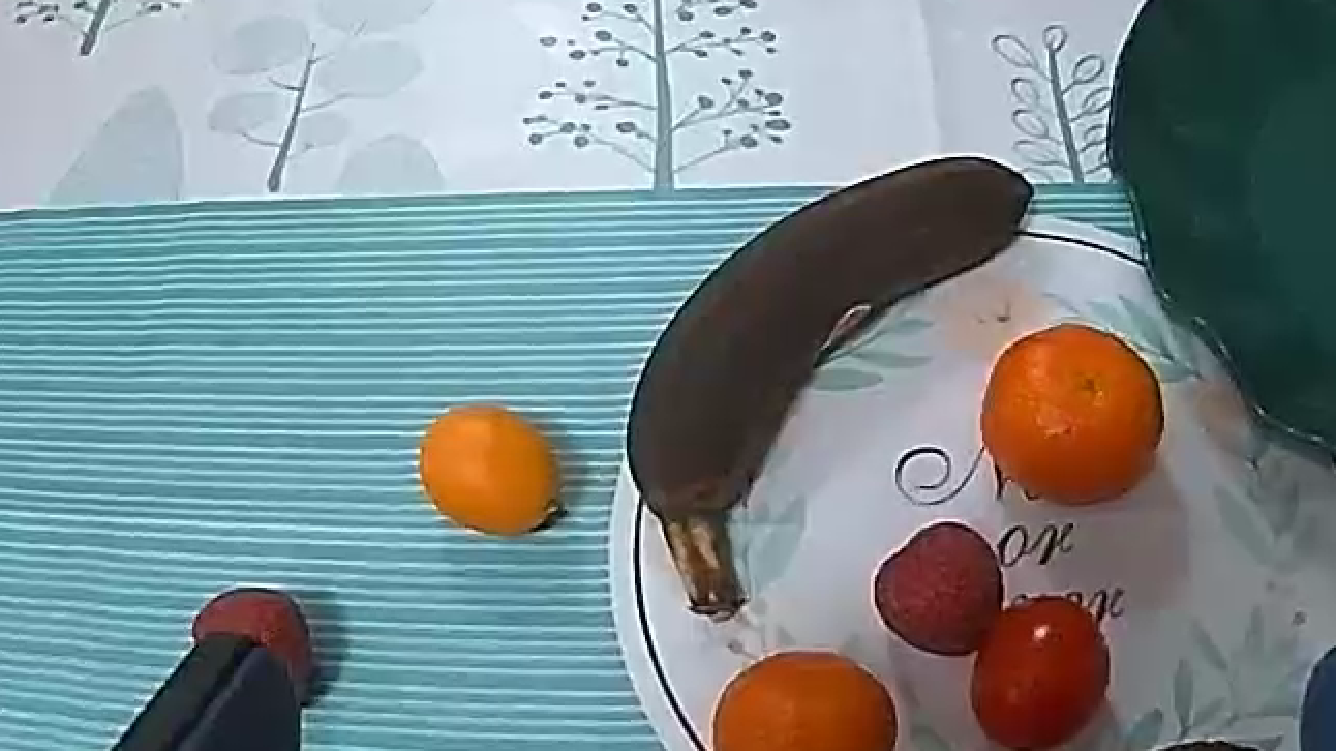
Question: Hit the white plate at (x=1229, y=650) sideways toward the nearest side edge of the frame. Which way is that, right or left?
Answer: right

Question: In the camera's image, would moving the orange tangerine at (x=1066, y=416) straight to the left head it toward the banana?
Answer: yes

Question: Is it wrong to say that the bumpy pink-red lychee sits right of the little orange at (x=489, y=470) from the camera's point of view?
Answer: no

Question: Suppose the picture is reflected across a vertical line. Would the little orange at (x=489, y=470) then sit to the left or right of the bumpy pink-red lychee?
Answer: right

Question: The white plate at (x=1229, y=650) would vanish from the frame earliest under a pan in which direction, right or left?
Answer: left

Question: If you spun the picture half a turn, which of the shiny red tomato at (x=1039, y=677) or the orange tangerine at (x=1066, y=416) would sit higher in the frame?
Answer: the shiny red tomato

